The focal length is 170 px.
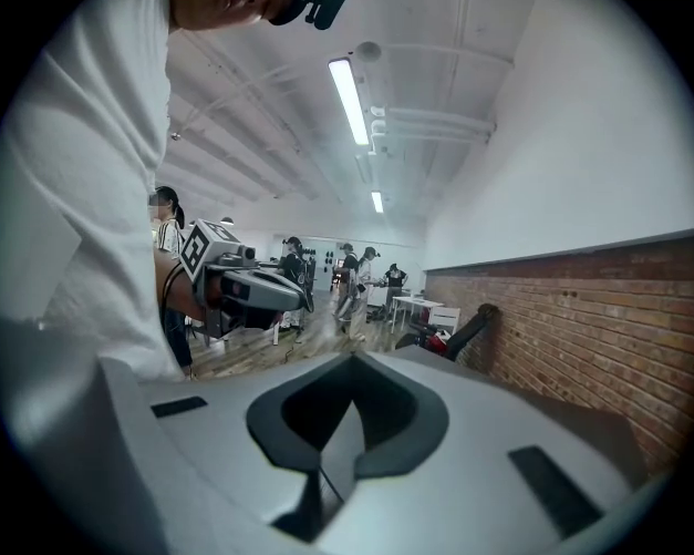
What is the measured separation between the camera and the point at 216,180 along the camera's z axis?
3.896 metres

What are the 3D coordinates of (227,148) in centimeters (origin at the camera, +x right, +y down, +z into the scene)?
(-279.7, -292.3, 276.7)

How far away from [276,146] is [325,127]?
1.368 meters

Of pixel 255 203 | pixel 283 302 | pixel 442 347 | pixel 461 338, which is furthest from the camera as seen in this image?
pixel 255 203

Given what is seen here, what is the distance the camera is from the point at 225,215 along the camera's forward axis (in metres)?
5.620

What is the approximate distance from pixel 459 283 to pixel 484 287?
774mm

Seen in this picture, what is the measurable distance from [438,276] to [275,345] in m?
3.543

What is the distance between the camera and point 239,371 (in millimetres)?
1470

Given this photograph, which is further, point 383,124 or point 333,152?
point 333,152

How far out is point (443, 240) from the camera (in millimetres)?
3058

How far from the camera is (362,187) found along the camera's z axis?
13.812 feet

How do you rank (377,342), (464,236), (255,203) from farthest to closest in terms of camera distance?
(255,203)
(377,342)
(464,236)

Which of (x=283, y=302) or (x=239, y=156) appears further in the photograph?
(x=239, y=156)

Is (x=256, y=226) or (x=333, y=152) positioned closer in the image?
(x=333, y=152)

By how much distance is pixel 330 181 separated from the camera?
4.142m

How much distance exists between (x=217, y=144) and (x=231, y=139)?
534 mm

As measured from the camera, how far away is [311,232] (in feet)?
17.287

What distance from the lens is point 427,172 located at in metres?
2.600

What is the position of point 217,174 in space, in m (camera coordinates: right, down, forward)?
(-3.951, -3.058, 3.805)

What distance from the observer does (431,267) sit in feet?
12.662

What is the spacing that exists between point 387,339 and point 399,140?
3417 mm

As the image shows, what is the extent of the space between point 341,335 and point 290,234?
3934 mm

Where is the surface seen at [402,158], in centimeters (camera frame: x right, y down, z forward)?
(97.8, -210.8, 248.4)
